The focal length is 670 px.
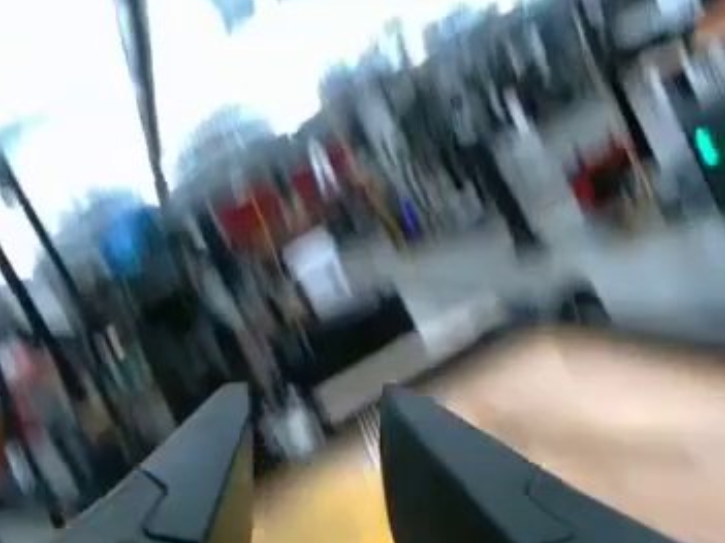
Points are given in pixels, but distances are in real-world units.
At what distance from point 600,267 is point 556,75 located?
1177 millimetres

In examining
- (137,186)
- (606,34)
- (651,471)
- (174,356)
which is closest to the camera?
(651,471)

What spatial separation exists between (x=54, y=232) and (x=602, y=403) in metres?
3.133

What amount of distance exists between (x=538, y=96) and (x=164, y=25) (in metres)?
2.196

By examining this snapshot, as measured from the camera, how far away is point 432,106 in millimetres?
4131

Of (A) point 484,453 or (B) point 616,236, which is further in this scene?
(B) point 616,236

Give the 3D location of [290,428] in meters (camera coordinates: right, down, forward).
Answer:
(-0.087, 0.187, 0.781)

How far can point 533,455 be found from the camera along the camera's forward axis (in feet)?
1.796

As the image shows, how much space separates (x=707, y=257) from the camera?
3.238 metres

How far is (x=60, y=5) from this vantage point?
3.153 meters

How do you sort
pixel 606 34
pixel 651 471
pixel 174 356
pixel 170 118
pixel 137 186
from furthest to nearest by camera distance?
pixel 606 34 → pixel 170 118 → pixel 137 186 → pixel 174 356 → pixel 651 471

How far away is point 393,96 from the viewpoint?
408.5 cm

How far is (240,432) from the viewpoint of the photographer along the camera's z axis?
3.17 inches

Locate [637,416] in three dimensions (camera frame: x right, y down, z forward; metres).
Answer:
(0.202, 0.109, 0.529)

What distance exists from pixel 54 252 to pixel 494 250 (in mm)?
2539

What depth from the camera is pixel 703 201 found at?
3.670 m

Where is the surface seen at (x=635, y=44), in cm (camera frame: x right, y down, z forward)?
(144.5, -122.1, 393.0)

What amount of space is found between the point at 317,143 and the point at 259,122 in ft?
1.193

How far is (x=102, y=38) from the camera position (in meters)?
3.257

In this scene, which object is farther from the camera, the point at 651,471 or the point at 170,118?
the point at 170,118

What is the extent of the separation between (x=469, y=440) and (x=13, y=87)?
3.589 meters

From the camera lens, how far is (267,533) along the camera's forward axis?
2.112 ft

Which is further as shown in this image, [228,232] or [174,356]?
[228,232]
